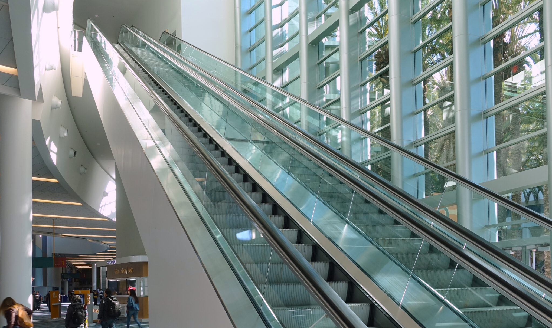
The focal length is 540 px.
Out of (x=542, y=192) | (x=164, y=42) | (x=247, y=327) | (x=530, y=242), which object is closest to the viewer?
(x=247, y=327)

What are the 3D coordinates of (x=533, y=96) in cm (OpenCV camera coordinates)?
(431, -113, 883)

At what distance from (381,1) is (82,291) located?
17316mm

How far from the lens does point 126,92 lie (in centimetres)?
1021

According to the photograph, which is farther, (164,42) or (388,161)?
(164,42)

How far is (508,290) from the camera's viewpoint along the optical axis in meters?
3.34

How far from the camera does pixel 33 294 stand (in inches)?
1430

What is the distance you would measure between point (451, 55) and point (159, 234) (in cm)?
727

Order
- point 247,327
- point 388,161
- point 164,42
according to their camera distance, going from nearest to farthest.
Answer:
point 247,327, point 388,161, point 164,42

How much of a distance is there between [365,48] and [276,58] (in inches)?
181

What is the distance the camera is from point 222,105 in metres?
8.33

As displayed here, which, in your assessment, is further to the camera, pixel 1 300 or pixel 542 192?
pixel 1 300

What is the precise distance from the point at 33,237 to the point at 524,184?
4080 cm

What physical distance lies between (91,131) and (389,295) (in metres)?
17.6

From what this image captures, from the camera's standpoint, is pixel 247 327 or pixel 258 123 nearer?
pixel 247 327

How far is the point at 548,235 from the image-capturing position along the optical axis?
4.49 meters

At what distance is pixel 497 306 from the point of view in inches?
151

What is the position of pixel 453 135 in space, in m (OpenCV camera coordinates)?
(3.52, -0.57, 10.54)

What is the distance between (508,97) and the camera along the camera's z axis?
945 centimetres

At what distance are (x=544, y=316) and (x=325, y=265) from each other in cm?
213

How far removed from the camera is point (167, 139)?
7135 millimetres

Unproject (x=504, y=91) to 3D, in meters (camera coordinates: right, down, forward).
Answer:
(4.11, -1.30, 9.54)

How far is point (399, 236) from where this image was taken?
15.6 feet
